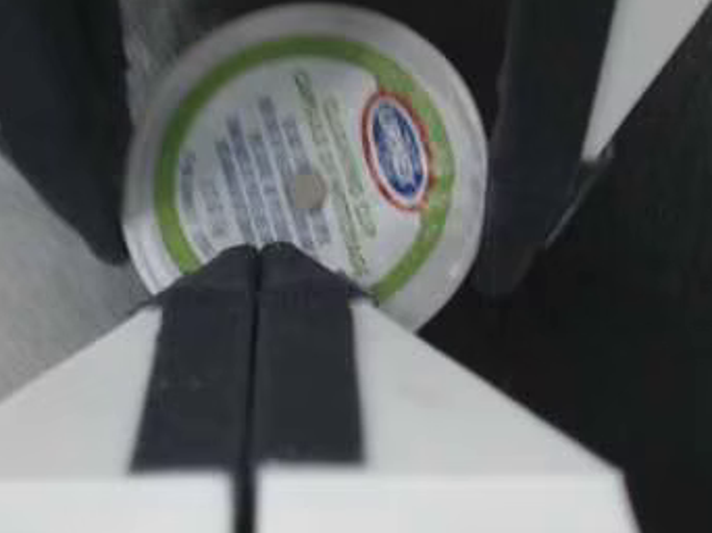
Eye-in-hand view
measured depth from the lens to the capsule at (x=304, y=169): 16 cm
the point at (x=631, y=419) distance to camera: 20 cm
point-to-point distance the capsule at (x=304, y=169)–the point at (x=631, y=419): 8 cm
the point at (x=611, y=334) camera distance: 21 cm
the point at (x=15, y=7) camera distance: 13 cm
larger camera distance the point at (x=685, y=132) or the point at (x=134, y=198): The point at (x=685, y=132)
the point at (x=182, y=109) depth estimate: 16 cm
